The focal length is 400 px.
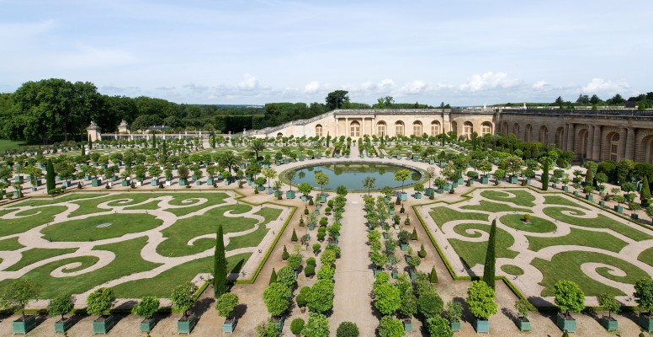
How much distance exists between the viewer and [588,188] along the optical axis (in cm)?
4073

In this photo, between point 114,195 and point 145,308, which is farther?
point 114,195

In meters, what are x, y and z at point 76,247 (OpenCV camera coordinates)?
(-19.15, 6.06, 31.96)

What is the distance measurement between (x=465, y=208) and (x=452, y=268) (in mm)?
15417

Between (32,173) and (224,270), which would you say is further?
(32,173)

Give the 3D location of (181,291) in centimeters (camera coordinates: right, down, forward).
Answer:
(-727, 622, 2059)

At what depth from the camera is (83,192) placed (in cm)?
5016

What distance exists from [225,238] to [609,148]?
58794 millimetres

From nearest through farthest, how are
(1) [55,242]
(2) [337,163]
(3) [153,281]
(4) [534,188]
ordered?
(3) [153,281] → (1) [55,242] → (4) [534,188] → (2) [337,163]

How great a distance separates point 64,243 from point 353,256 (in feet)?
75.5

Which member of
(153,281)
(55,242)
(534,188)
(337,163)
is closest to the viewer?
(153,281)

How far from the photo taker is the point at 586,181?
150 ft

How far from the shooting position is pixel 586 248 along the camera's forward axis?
94.3 feet

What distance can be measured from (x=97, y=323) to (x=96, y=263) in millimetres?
9891

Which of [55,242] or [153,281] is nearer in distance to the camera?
[153,281]

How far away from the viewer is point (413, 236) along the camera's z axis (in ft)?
101

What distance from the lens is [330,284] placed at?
20369 millimetres

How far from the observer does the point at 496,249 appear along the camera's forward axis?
28872mm

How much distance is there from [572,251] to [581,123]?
4528cm

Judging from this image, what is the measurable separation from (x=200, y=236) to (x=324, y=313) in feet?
52.9

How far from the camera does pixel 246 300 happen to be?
75.1 ft

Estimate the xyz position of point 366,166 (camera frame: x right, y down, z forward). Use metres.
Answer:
(7.02, -0.36, 68.00)

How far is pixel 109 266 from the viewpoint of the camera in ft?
92.1
